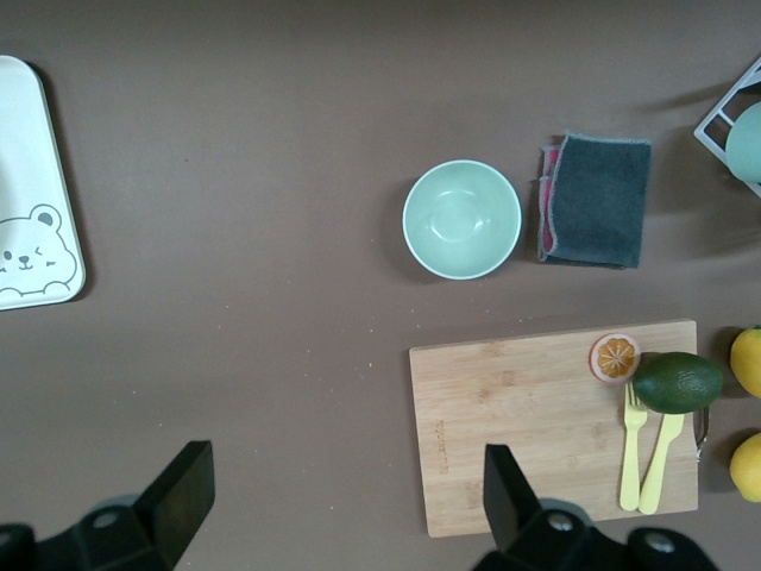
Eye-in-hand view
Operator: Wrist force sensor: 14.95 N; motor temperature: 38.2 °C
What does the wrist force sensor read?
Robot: The wrist force sensor reads 14.95 N.
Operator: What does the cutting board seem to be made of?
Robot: Light-coloured wood or bamboo.
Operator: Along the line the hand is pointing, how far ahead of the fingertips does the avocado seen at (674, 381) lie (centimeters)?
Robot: 29.5 cm.
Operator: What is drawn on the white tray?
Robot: A simple line drawing of a bear is on the white tray.
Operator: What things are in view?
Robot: There is a white tray, a mint green bowl, folded cloths, a cutting board, a citrus slice, an avocado, a yellow fork and another yellow utensil, two yellow fruits, part of a white rack with a mint green item, and the black gripper.
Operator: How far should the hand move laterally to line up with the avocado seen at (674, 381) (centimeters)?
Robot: Right by 31.3 cm.
